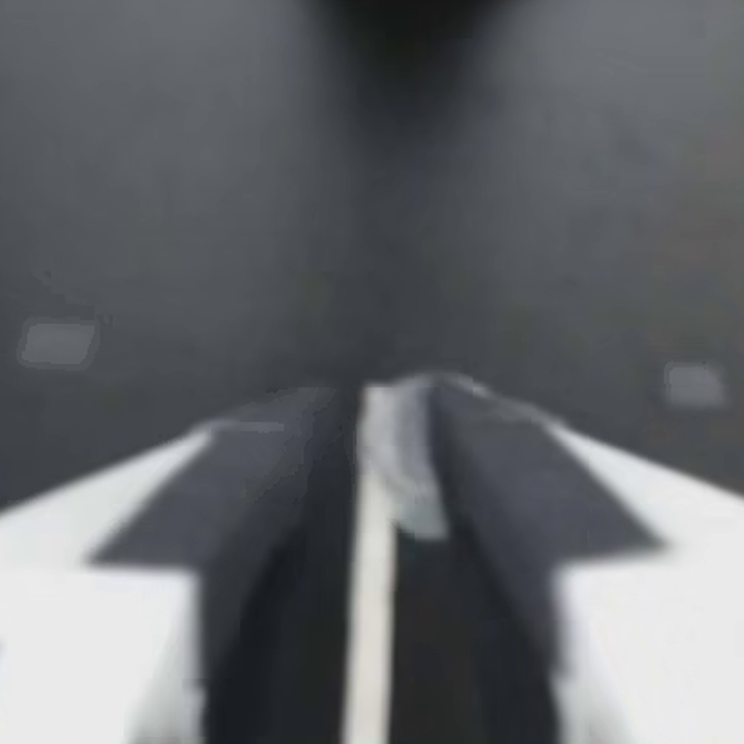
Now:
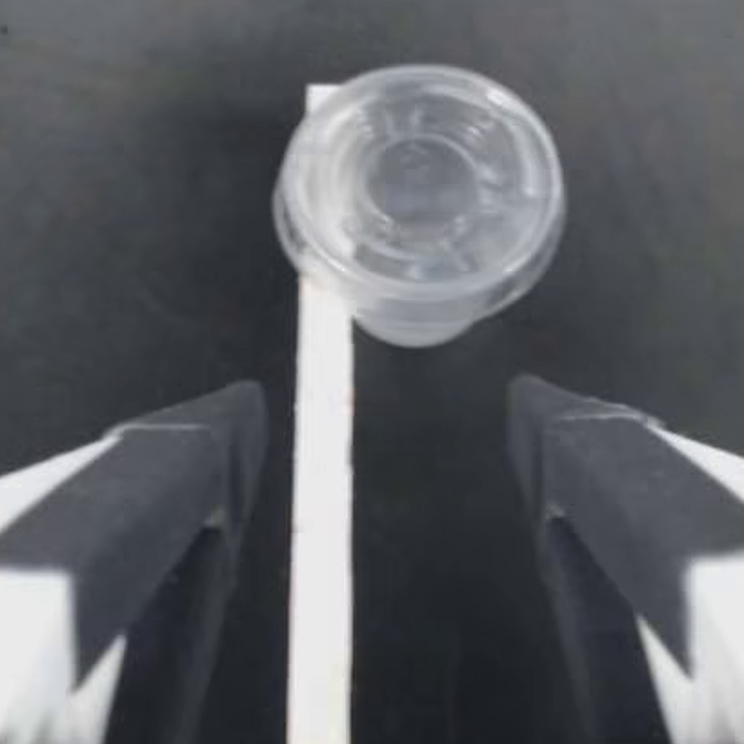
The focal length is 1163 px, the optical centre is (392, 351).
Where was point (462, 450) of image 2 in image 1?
[452, 599]
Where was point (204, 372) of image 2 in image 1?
[301, 546]
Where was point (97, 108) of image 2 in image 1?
[242, 395]
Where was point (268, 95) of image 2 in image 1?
[344, 393]
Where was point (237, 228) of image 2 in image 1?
[323, 467]
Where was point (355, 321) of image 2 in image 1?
[392, 522]
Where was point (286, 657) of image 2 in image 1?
[343, 708]
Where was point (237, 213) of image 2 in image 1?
[323, 459]
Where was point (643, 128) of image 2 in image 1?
[567, 424]
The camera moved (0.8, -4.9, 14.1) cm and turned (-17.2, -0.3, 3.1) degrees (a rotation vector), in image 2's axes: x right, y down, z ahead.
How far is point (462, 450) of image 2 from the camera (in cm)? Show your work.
In image 1: (452, 599)
Lens distortion: small
Without the rotation = (452, 599) rotated by (17.2, 0.3, -3.1) degrees = (461, 242)
Parallax in y = 242 - 450 = -208 px
Pixels from centre = 242 - 351 = -109 px
Depth = (focal length * move down - pixels from centre * move ahead) / parallax = (1163 * (-4.9) - (-109) * 14.1) / (-208) = (-5698.7 - (-1536.9)) / (-208) = -4161.8 / (-208) = 20.0 cm
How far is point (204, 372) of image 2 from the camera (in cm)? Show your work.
In image 1: (301, 546)
Lens distortion: small
Without the rotation = (301, 546) rotated by (17.2, 0.3, -3.1) degrees = (309, 199)
Parallax in y = 199 - 372 = -173 px
Pixels from centre = 199 - 351 = -152 px
Depth = (focal length * move down - pixels from centre * move ahead) / parallax = (1163 * (-4.9) - (-152) * 14.1) / (-173) = (-5698.7 - (-2143.2)) / (-173) = -3555.5 / (-173) = 20.6 cm
